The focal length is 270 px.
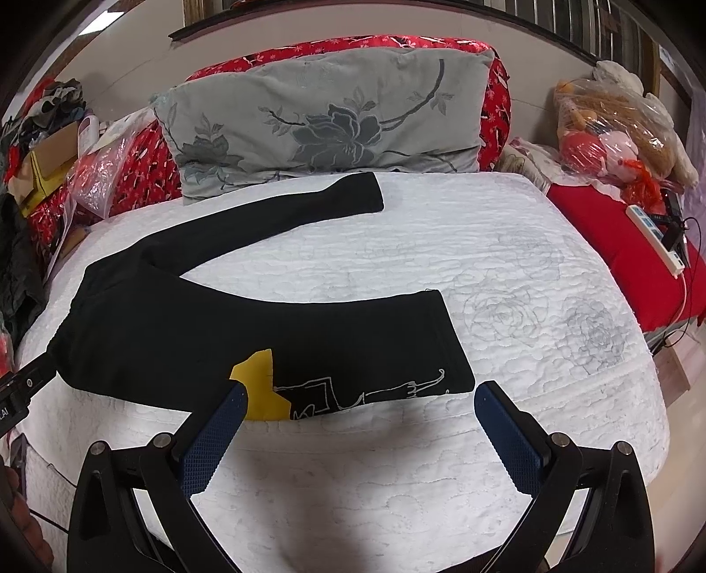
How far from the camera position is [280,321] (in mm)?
235

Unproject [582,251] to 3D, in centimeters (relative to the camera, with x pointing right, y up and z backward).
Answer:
(33.6, 7.9, -30.3)

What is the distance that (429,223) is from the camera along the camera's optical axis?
334 millimetres

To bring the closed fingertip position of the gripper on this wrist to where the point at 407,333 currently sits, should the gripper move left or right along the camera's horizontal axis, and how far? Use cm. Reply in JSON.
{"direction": "right", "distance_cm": 3.7}

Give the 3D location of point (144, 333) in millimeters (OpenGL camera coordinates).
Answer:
(-226, -31, -219)

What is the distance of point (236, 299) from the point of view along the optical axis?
249mm

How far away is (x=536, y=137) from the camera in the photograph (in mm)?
686

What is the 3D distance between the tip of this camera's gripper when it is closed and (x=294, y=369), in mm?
94

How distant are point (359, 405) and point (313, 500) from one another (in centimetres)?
8.1

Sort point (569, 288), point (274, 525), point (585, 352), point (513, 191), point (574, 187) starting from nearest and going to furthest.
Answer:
1. point (274, 525)
2. point (585, 352)
3. point (569, 288)
4. point (513, 191)
5. point (574, 187)

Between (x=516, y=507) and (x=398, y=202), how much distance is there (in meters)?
0.385

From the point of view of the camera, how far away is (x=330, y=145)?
41.9cm

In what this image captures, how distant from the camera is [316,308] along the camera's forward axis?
0.244 metres

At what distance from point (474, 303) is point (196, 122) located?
524 millimetres

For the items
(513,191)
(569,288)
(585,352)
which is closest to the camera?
(585,352)

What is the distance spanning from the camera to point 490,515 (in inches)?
5.20

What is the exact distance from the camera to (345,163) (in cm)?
46.2

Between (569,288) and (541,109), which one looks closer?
(569,288)

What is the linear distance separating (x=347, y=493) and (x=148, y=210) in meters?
0.685

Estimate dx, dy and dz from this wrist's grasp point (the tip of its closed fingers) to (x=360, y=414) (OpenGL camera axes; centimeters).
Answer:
(-0.1, -4.5, -6.0)

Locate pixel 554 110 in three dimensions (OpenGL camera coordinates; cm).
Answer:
(69.9, 69.2, -59.2)

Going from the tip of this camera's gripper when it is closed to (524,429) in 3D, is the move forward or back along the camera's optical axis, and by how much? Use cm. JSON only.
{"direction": "back", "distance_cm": 5.9}

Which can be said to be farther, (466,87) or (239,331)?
(466,87)

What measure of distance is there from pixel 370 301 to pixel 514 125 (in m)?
0.903

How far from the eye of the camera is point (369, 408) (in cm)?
19.2

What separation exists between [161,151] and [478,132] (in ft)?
2.285

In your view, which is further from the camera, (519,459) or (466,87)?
(466,87)
